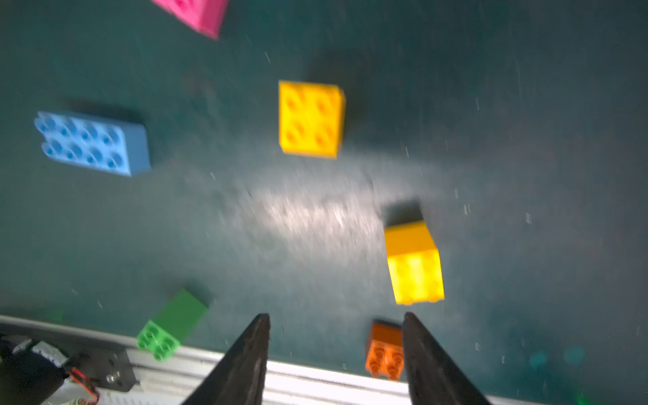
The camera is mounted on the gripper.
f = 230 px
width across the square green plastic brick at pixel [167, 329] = 3.2 centimeters.
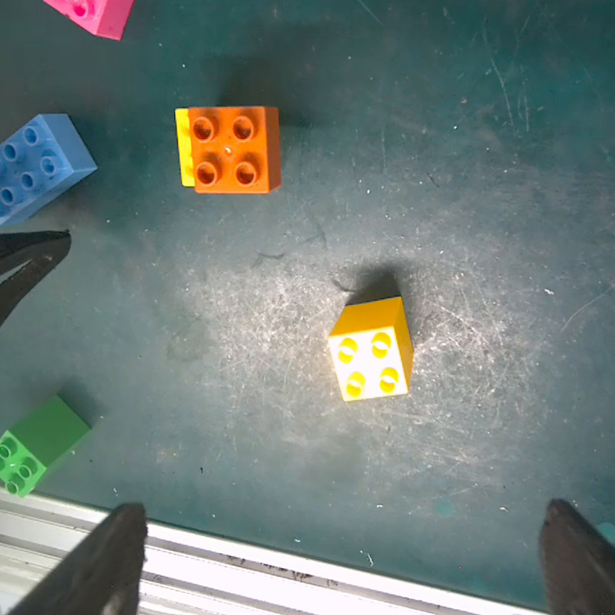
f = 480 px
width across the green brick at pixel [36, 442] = 3.3 centimeters.
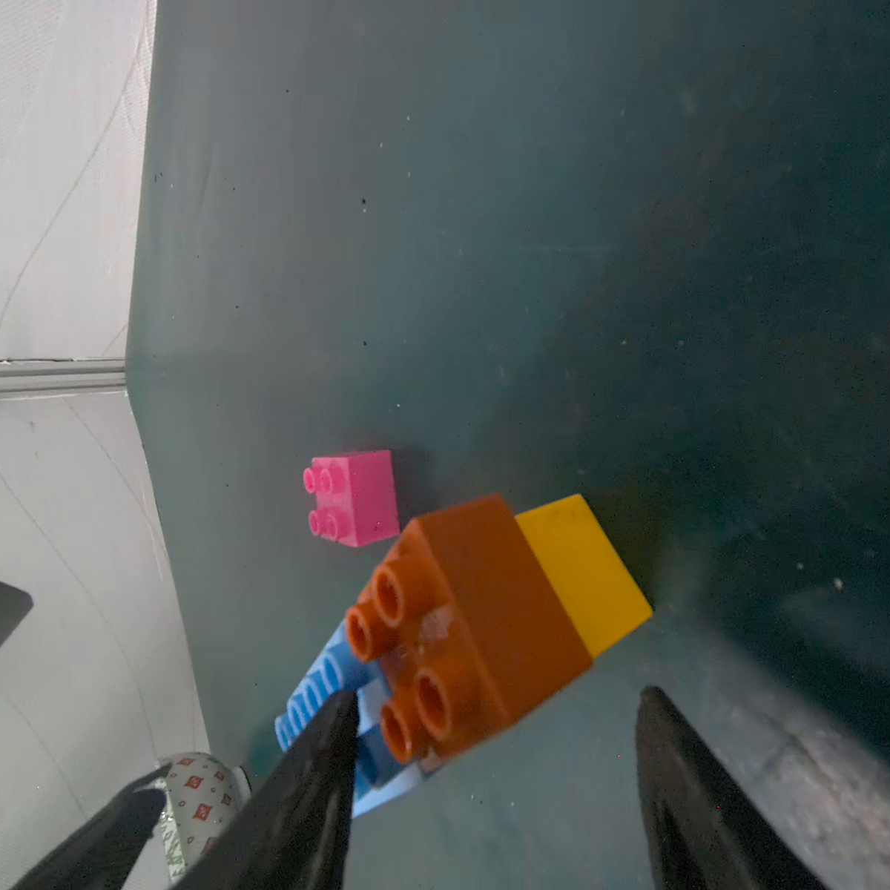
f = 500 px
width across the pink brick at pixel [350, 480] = 3.3 centimeters.
